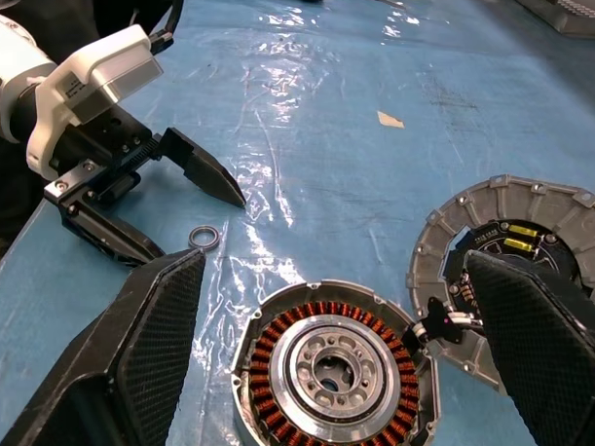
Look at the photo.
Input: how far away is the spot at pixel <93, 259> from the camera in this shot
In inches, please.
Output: 9.5 inches
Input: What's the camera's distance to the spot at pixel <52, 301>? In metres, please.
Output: 0.219 metres
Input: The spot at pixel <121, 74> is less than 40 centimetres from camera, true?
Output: yes
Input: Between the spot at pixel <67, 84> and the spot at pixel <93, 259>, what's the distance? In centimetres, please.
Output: 10.7 centimetres
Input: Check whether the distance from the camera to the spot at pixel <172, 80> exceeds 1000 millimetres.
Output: no
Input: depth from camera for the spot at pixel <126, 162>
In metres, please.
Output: 0.252 metres
